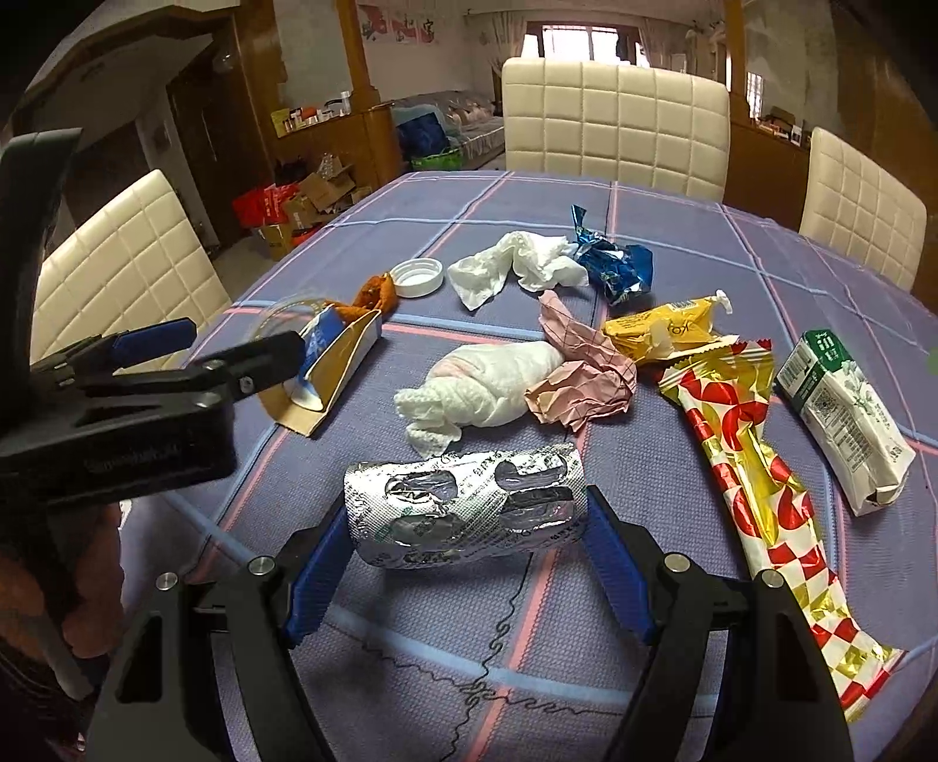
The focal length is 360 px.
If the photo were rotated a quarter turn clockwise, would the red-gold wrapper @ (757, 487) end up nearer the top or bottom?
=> bottom
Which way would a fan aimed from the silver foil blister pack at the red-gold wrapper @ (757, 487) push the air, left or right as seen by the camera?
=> right
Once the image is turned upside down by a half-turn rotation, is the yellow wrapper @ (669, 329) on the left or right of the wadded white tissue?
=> left
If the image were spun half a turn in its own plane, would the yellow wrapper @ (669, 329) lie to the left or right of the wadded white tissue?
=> left
